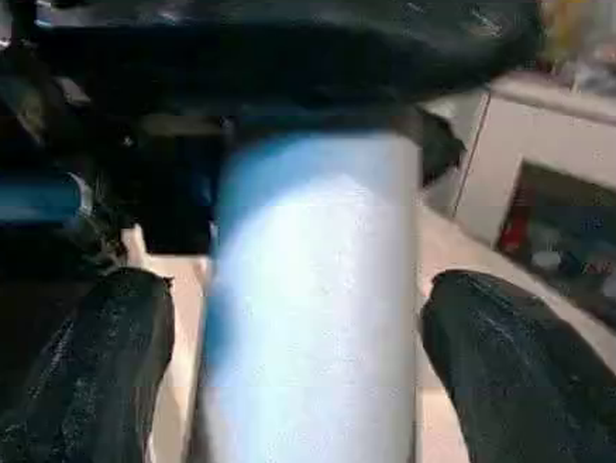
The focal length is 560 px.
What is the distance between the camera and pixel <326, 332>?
84 mm
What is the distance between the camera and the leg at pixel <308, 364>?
82 mm
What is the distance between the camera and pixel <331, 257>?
89 mm
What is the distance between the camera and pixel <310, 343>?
84 mm
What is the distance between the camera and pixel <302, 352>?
83 mm
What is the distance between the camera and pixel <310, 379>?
81 mm
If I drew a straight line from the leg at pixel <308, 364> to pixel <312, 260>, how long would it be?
17 mm
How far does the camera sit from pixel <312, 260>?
89 mm
